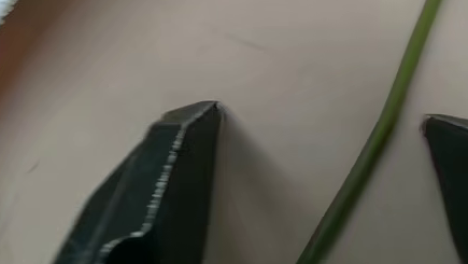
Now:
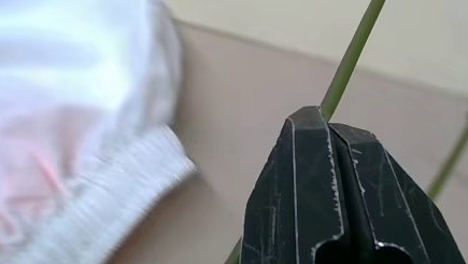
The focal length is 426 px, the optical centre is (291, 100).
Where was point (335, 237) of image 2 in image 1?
on the gripper
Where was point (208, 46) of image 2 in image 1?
out of view
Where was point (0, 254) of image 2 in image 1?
out of view
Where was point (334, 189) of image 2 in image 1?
on the gripper
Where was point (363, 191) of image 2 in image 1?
on the gripper
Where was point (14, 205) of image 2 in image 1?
out of view
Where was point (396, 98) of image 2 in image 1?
out of view
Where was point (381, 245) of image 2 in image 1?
on the gripper
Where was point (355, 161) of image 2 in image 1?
on the gripper
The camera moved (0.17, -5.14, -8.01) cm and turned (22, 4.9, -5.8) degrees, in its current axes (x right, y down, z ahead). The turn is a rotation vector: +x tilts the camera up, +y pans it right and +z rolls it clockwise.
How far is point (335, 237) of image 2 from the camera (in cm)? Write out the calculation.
Same point in image 1: it moves with the camera, so can't triangulate
Estimated depth ≈ 5.9 cm
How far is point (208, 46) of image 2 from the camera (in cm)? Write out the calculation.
Same point in image 1: out of view, so can't triangulate
Estimated depth ≈ 27.2 cm
